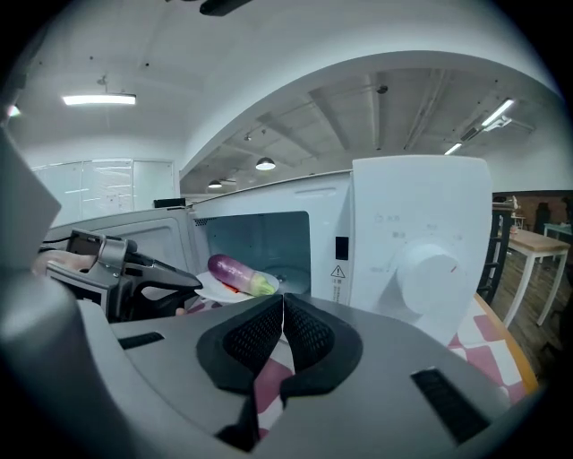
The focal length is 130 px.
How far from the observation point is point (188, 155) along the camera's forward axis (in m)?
2.314

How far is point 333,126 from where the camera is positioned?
3.559 m

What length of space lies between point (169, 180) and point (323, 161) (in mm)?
5455

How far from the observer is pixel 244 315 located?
0.237 feet

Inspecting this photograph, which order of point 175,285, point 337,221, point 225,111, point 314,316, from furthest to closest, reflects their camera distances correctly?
point 225,111 → point 175,285 → point 337,221 → point 314,316

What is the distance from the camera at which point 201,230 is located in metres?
0.294

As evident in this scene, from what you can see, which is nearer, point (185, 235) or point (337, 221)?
point (337, 221)

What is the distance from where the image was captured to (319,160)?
538.0 cm

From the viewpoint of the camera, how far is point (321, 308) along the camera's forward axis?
81 mm

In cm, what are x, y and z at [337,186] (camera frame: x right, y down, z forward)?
(4.6, -3.6, 11.2)

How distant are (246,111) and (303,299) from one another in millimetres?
1860

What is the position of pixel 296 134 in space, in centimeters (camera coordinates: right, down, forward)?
(37.0, -303.2, 386.3)

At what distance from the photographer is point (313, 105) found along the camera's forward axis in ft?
8.445

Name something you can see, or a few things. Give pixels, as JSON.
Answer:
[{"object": "plate", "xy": [210, 283]}, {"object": "eggplant", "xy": [235, 272]}, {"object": "open microwave", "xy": [421, 234]}]

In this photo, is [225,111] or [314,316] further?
[225,111]

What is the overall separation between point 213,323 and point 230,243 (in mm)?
354

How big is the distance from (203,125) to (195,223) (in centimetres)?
260.4

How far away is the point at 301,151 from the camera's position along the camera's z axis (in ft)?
16.413
